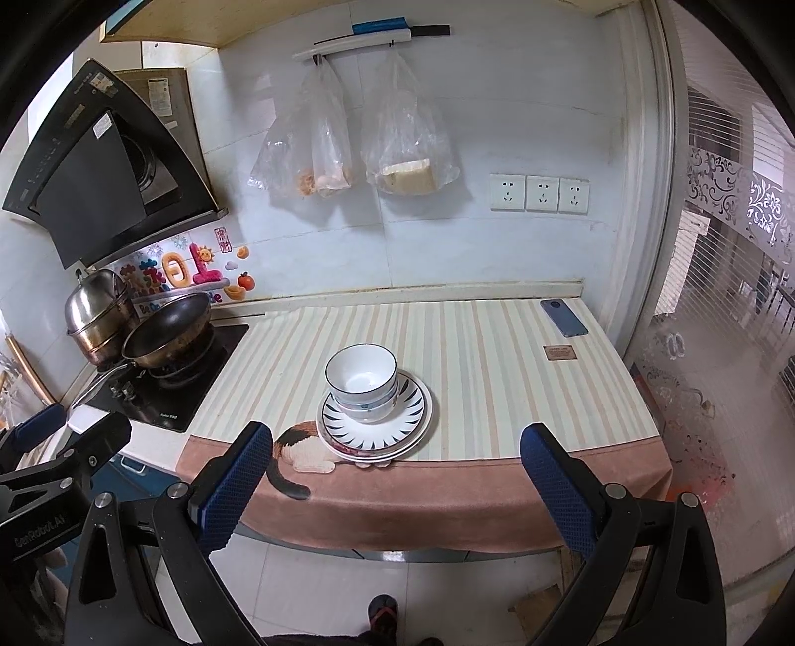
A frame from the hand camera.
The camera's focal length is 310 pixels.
Question: The brown label: which way does the white bowl seen at (362, 373) have to move to get there, right or left?
Answer: right

Question: is the white bowl seen at (362, 373) more than 6 cm across
Answer: yes

Question: Imagine someone sliding the phone over to the white bowl seen at (362, 373). Right or left, in the image?
Answer: left

